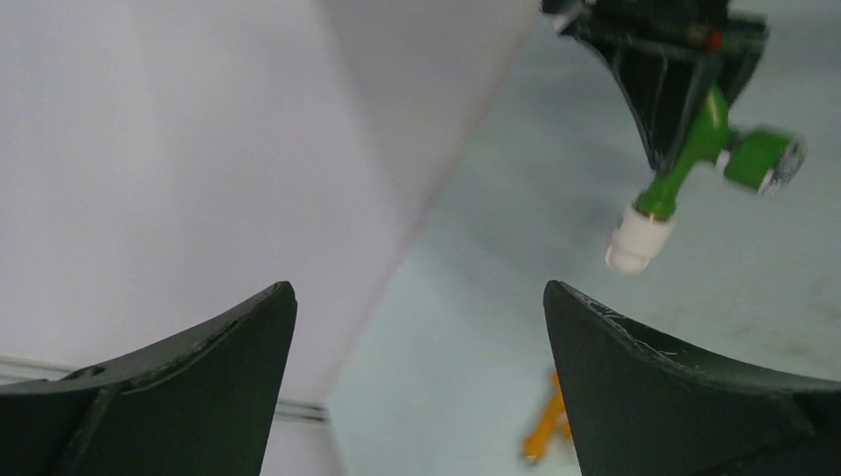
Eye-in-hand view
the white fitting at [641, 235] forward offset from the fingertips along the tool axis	0.12 meters
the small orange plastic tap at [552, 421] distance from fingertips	0.41 meters
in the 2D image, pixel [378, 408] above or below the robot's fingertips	below
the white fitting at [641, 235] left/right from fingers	right: 0.16 meters
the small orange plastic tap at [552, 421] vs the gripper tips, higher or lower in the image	lower
